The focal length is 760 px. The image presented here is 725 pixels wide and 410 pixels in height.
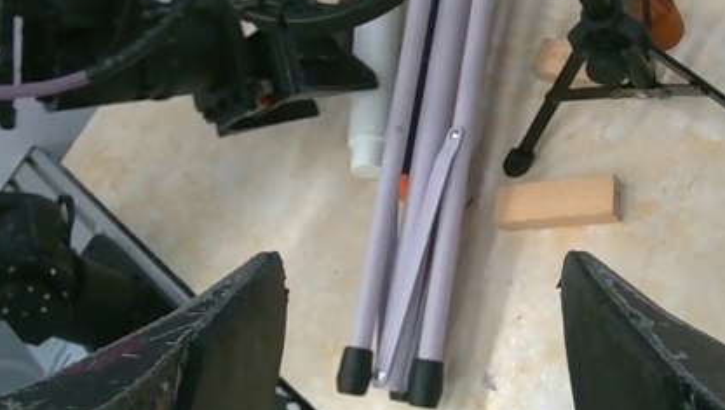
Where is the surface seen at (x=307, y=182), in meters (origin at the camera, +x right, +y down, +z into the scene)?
(-0.040, -0.018, 0.586)

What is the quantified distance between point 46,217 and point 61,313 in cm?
6.8

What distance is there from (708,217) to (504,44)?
19.9cm

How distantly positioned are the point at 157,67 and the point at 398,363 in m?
0.221

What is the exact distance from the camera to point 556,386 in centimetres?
40.8

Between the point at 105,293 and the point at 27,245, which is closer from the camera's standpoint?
the point at 27,245

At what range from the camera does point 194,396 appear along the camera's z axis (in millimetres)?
95

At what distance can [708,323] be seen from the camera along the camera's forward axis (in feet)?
1.222

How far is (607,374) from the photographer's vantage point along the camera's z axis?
0.355ft

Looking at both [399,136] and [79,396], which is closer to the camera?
[79,396]

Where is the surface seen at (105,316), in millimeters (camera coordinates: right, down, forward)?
(-189, 82, 591)

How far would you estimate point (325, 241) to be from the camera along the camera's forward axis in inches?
21.69

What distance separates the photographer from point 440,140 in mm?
461

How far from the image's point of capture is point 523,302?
1.440 feet

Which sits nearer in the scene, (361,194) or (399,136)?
(399,136)

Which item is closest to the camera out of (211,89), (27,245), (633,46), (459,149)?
(633,46)

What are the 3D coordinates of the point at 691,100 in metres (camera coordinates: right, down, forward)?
(0.194, -0.061, 0.423)

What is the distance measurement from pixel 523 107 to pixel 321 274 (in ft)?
0.600

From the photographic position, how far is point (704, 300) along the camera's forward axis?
1.237 feet

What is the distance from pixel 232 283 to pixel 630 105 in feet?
1.240

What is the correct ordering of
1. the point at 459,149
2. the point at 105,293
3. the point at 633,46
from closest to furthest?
the point at 633,46 → the point at 459,149 → the point at 105,293

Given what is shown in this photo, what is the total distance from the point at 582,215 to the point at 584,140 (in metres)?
0.057

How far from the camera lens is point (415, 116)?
19.16 inches
